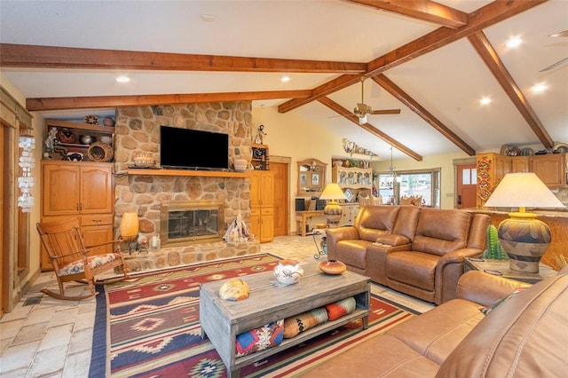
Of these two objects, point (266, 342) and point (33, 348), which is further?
point (33, 348)

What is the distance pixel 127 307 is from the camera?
9.42 feet

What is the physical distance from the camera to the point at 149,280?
371 cm

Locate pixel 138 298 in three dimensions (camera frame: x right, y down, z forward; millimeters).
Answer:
(-1658, 1252, 3107)

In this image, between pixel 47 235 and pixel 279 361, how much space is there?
2.99 metres

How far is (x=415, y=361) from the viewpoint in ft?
4.12

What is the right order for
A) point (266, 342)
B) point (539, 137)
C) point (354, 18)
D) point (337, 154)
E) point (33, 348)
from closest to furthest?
1. point (266, 342)
2. point (33, 348)
3. point (354, 18)
4. point (539, 137)
5. point (337, 154)

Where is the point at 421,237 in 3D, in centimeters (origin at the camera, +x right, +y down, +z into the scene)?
(179, 63, 355)

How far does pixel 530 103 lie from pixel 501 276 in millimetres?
4586

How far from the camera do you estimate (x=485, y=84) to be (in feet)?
15.4

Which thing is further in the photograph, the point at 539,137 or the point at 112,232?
the point at 539,137

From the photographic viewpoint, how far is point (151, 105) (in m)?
4.31

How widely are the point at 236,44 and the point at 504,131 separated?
6.27m

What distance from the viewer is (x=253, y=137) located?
670cm

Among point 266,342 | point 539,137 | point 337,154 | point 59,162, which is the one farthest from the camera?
point 337,154

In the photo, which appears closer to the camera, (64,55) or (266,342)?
(266,342)

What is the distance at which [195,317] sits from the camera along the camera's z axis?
104 inches

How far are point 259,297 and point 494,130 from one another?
267 inches

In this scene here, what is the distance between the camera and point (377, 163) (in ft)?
32.2

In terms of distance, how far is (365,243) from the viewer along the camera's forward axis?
3.88 meters

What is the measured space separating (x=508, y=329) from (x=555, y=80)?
5.62m

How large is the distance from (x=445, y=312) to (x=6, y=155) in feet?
13.4

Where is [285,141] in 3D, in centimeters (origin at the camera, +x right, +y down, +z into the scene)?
(4, -127, 730)
